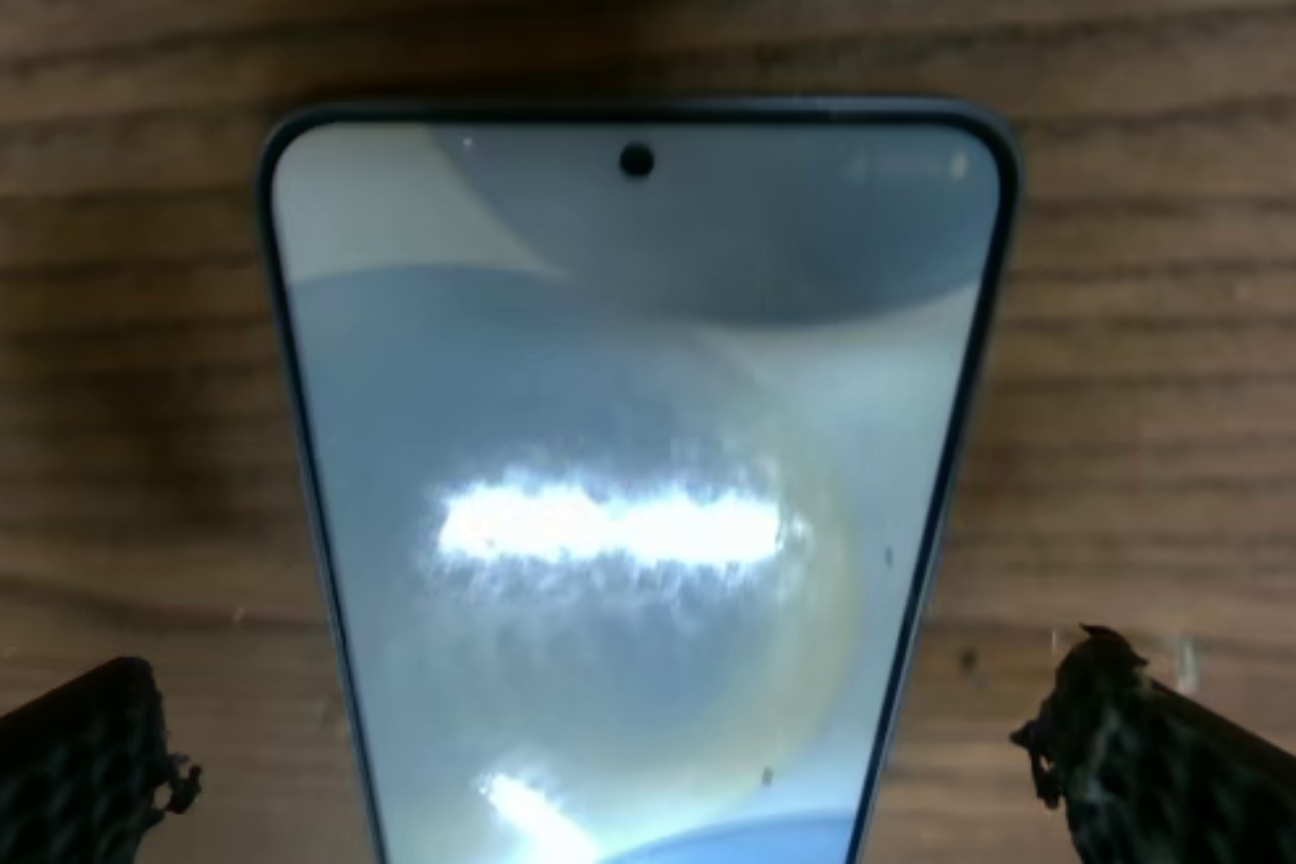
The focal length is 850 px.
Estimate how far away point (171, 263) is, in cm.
9.4
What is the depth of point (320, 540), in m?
0.11
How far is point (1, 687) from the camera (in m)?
0.12
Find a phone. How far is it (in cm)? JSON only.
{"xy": [634, 305], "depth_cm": 9.1}
